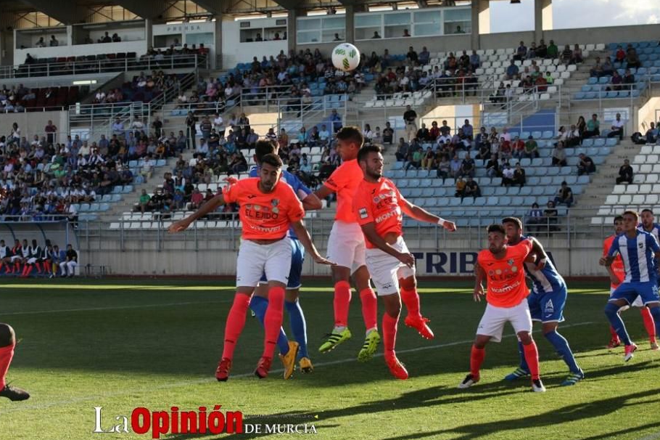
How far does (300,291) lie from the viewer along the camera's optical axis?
26811 millimetres

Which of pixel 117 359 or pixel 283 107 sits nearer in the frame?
pixel 117 359

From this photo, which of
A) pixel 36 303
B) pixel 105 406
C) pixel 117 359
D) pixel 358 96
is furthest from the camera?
pixel 358 96

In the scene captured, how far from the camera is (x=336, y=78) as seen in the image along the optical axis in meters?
45.7

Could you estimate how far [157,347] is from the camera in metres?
14.0

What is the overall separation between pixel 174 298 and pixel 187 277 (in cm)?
1140

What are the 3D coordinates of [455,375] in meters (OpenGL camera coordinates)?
(1.28, -1.59, -11.28)

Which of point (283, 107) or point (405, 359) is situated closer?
point (405, 359)

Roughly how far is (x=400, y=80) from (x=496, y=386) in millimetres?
34618

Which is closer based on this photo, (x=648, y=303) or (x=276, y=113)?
(x=648, y=303)

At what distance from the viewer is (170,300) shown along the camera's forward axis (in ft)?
79.2

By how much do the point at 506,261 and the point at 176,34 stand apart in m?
45.3

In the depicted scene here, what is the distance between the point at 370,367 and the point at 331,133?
30.3 meters

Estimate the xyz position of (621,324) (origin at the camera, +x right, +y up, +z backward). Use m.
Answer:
(3.43, -1.23, -12.98)

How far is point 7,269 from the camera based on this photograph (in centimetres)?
3882

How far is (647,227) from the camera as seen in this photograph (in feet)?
48.9

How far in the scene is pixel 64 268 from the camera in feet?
124

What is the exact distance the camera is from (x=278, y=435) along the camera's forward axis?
7.94 m

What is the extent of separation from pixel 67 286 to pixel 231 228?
22.8ft

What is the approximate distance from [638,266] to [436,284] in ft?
57.2

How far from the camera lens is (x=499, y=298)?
1046 centimetres

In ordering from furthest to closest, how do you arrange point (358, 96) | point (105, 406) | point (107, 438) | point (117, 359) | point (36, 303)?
point (358, 96)
point (36, 303)
point (117, 359)
point (105, 406)
point (107, 438)

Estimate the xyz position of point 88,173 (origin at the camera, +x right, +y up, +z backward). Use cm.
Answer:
(-942, 182, -4311)
